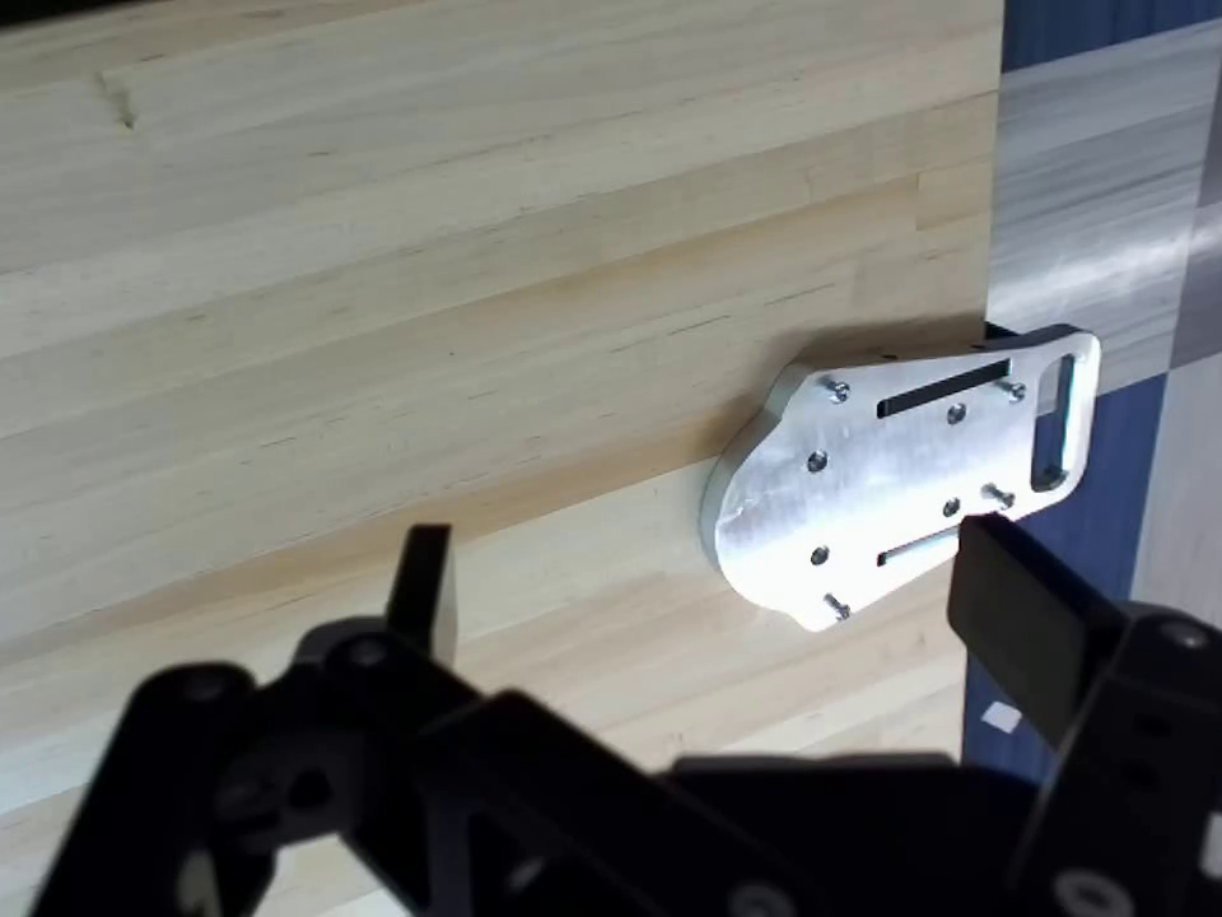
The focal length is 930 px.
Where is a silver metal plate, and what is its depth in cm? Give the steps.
Pixel: (884, 447)
Opposite edges: (710, 550), (1097, 339)
Span in pixels = sqrt((1097 - 710)^2 + (550 - 339)^2) = 441 px
True span: about 27.0 cm
Distance from the camera = focal length * true span / span in pixels = 930 * 27.0 / 441 = 56.9 cm
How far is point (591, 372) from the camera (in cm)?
49.7
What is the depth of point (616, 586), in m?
0.561
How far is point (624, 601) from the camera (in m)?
0.565
